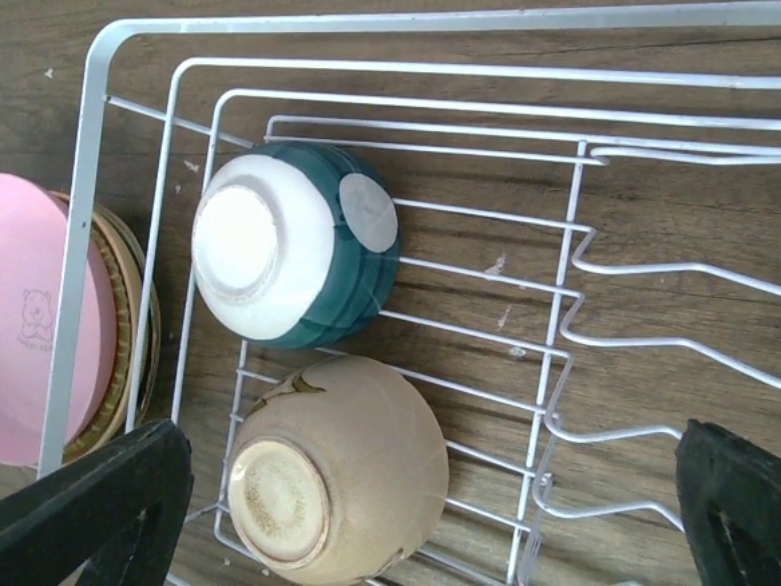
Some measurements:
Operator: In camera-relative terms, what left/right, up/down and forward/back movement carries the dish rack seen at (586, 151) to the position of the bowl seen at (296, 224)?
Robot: left by 5.5 inches; down by 1.5 inches; back by 1.0 inches
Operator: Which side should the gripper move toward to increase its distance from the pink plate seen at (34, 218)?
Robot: right
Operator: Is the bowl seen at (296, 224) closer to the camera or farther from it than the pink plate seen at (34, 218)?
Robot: closer
